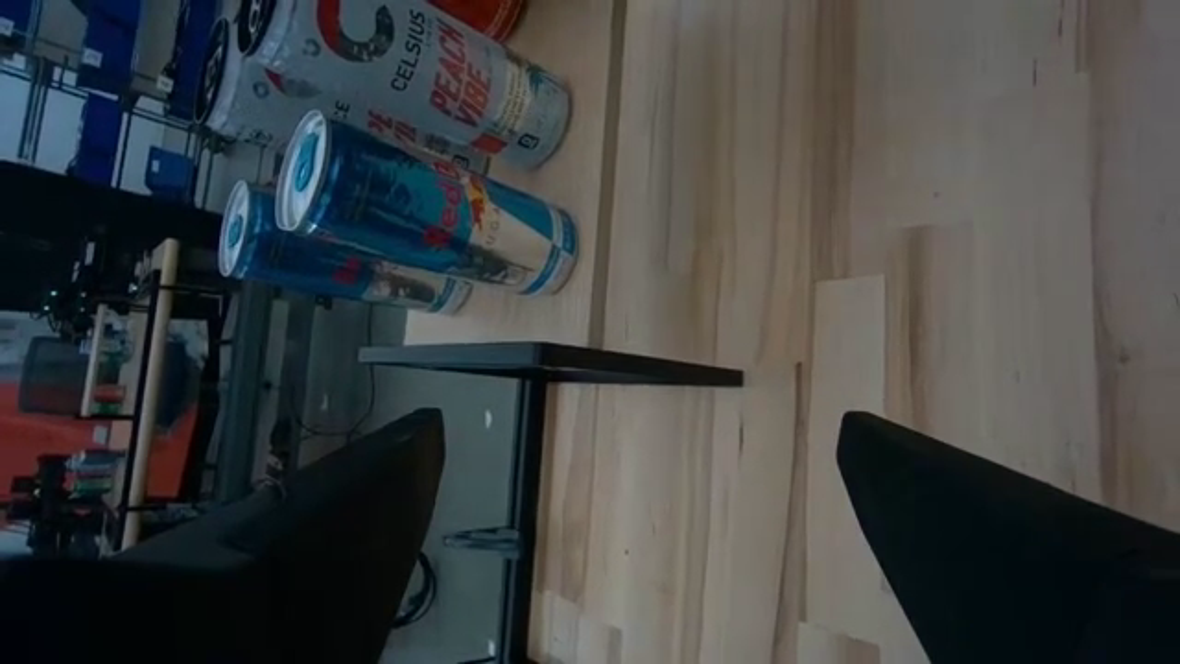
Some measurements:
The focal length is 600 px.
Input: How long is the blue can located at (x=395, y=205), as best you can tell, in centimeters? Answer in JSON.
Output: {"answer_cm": 13.8}
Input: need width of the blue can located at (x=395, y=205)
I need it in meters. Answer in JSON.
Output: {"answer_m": 0.048}
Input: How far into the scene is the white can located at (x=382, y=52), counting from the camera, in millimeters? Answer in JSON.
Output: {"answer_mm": 253}
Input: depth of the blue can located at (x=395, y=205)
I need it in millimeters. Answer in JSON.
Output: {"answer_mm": 243}
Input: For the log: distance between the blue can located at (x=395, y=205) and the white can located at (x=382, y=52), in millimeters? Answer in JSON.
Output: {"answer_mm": 70}
